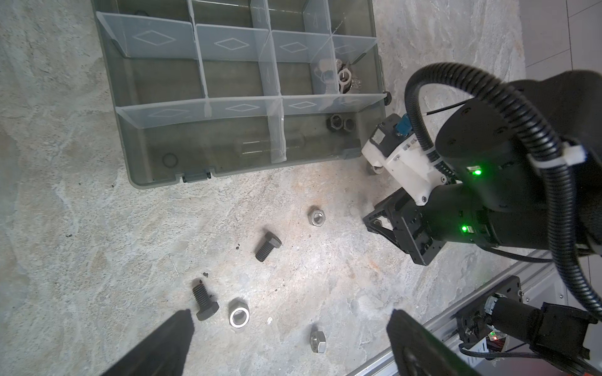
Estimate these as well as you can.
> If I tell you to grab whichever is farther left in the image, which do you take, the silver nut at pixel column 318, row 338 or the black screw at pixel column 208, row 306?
the black screw
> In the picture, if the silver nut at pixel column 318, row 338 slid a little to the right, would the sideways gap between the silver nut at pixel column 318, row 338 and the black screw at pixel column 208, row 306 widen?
yes
